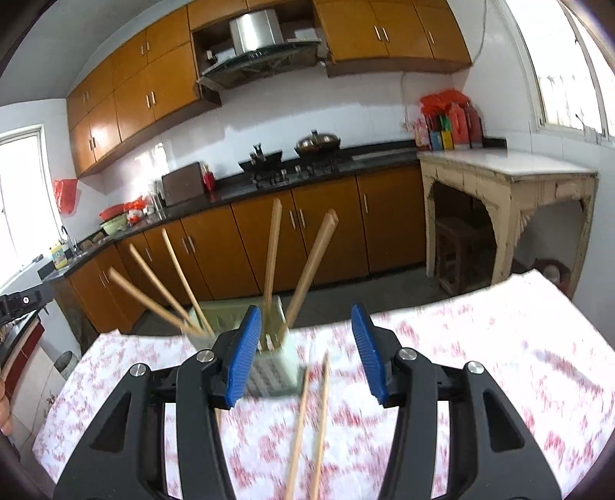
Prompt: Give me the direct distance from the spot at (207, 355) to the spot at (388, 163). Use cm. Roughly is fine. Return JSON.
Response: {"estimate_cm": 136}

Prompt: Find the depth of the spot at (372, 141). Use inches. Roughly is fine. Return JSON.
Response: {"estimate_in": 66}

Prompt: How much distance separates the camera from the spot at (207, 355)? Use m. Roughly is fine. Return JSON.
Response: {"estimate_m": 0.08}

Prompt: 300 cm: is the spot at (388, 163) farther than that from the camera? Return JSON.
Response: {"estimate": false}

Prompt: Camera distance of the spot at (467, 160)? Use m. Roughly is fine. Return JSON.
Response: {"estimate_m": 0.74}

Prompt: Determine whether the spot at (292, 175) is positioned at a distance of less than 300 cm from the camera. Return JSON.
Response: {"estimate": true}

